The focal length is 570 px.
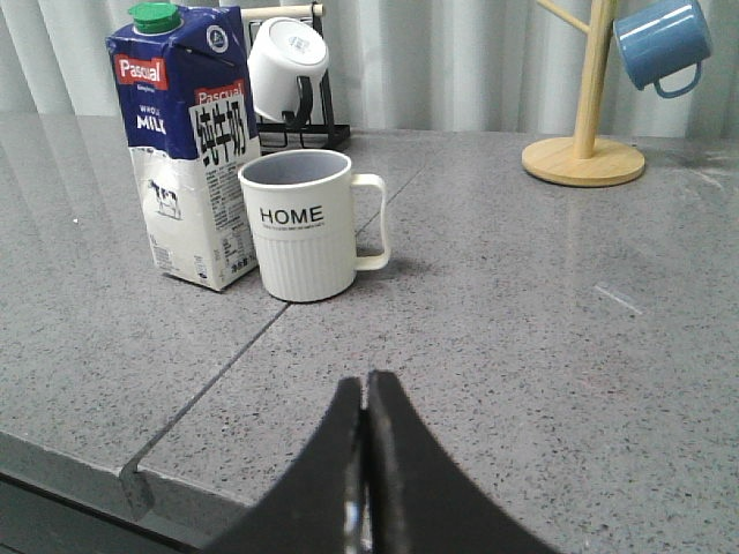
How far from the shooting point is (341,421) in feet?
0.303

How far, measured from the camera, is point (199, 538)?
31.0 cm

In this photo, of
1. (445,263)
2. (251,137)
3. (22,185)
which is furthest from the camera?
(22,185)

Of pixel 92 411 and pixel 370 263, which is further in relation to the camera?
pixel 370 263

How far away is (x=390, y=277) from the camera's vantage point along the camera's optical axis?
459 millimetres

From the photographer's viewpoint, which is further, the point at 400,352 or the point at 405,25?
the point at 405,25

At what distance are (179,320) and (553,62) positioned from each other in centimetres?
55.3

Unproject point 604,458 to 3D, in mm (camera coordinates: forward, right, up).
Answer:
(288, 120, -98)

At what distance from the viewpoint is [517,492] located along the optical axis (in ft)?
0.902

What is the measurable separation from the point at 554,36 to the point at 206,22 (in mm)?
479

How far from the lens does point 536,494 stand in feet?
0.897

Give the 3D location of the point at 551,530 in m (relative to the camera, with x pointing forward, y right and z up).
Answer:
(0.257, 0.083, -0.119)

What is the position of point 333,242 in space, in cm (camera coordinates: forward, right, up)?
(41.5, -2.4, 1.5)

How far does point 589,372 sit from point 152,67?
33.7 cm

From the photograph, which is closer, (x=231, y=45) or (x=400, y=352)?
(x=400, y=352)

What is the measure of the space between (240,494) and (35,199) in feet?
1.807

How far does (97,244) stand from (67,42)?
64.6 centimetres

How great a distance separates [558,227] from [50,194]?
23.08 inches

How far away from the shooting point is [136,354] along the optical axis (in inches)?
15.60

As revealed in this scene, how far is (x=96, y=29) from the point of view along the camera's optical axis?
98.1 cm

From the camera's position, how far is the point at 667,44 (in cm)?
52.1

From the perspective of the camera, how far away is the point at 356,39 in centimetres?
79.0

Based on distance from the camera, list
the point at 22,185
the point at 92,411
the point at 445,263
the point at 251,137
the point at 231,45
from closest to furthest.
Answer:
the point at 92,411, the point at 231,45, the point at 251,137, the point at 445,263, the point at 22,185
